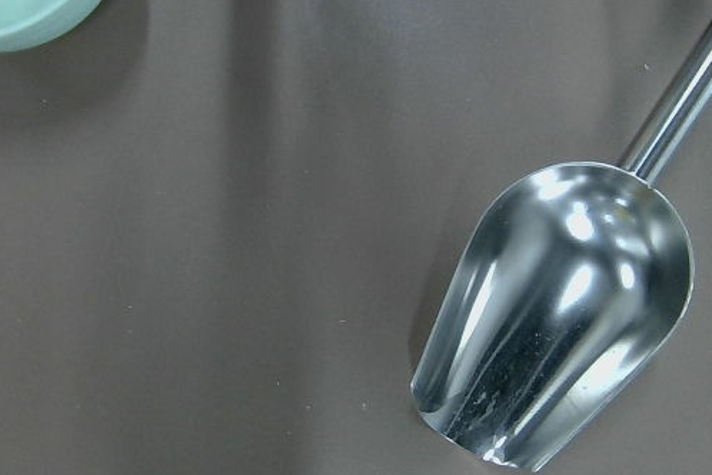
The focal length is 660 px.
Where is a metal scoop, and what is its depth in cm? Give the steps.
Pixel: (571, 285)
Endpoints: (539, 172), (692, 282)
Apparent span = sqrt((692 - 539)**2 + (282 - 172)**2) = 188 px
Physical span ~ 8.1 cm
Distance = focal length * physical span / apparent span = 660 * 8.1 / 188 = 28.4 cm
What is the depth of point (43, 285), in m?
0.330
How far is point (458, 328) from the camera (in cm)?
30.4
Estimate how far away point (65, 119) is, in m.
0.339
